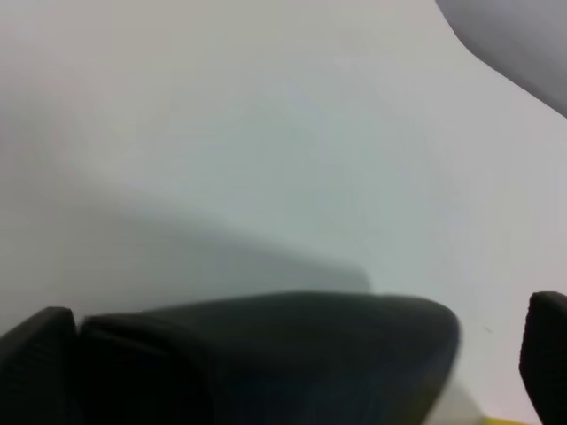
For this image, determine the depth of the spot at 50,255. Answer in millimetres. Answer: 163
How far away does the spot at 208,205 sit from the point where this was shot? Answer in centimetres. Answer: 19.6
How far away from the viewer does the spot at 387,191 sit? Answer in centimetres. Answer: 25.1
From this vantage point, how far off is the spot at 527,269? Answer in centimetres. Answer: 30.5
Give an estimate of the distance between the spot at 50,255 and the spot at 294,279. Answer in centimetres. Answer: 9.3
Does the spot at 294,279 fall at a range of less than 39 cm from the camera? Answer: Yep
